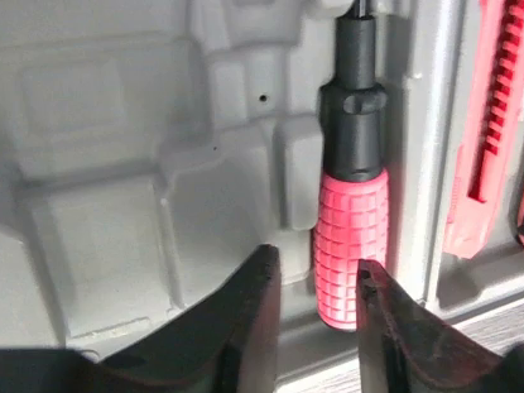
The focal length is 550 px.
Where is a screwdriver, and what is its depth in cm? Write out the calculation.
Position in the image: (354, 195)
Endpoints: (321, 113), (381, 115)
Apparent size = √((381 - 321)² + (115 - 113)²) = 60 px
True size ≈ 1.6 cm
Distance = focal length × true size / apparent size = 550 × 1.6 / 60 = 14.7 cm
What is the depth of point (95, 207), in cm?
13.2
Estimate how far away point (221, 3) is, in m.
0.122
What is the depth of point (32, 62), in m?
0.114
